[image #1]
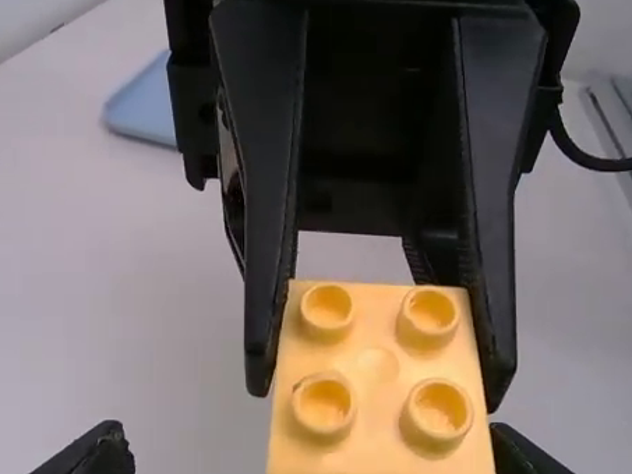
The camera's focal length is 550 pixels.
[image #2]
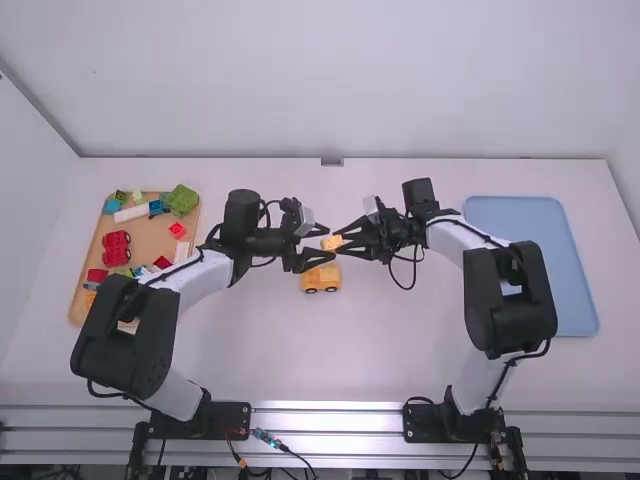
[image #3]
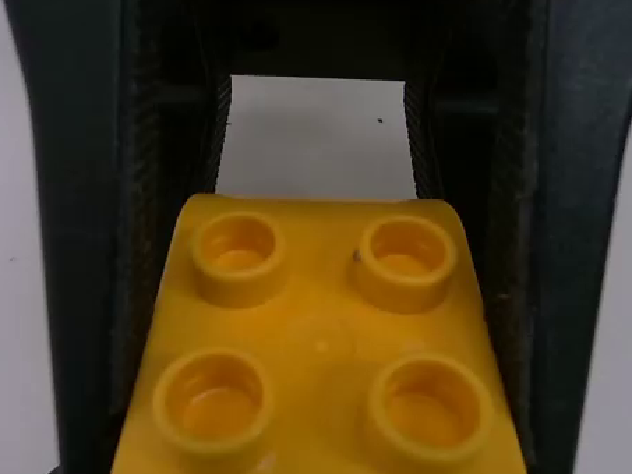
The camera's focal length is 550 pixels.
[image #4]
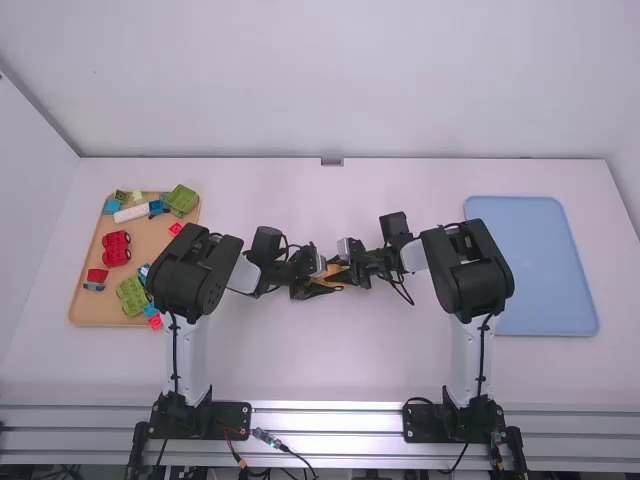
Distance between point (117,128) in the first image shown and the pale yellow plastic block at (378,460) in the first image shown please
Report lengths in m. 0.477 m
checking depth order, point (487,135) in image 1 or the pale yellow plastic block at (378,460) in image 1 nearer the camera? the pale yellow plastic block at (378,460) in image 1
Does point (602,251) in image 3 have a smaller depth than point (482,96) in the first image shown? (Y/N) Y
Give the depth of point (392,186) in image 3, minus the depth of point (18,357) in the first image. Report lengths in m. -0.152 m
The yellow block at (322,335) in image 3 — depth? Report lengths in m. 0.056 m
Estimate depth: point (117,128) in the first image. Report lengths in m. 0.491 m
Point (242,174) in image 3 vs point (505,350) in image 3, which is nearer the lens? point (505,350) in image 3
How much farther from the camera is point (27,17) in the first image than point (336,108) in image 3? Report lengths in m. 0.437 m
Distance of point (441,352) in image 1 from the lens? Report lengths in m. 0.083 m
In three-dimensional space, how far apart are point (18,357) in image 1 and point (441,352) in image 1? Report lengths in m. 0.291 m
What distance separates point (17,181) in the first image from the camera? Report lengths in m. 0.416 m
